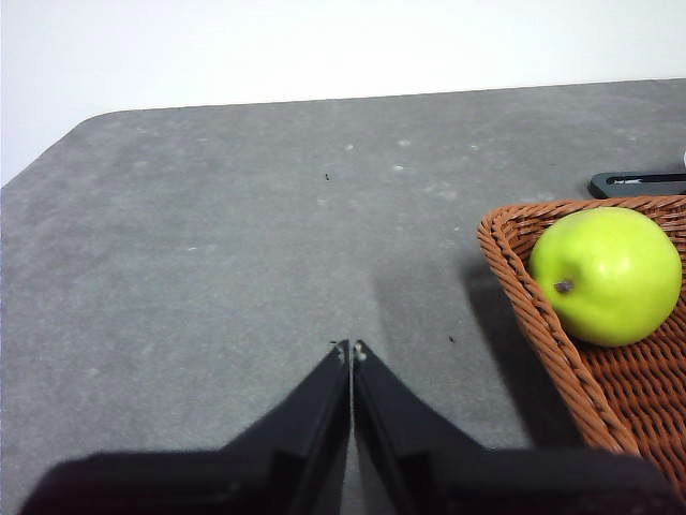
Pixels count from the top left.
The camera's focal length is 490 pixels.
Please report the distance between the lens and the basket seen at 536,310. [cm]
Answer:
22.2 cm
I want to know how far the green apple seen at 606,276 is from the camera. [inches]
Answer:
9.0 in
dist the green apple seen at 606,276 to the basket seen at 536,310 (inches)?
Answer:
1.6 in
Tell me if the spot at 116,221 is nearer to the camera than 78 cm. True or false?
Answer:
true
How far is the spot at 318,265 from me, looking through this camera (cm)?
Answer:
36.6 cm
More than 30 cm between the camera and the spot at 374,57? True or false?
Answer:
true
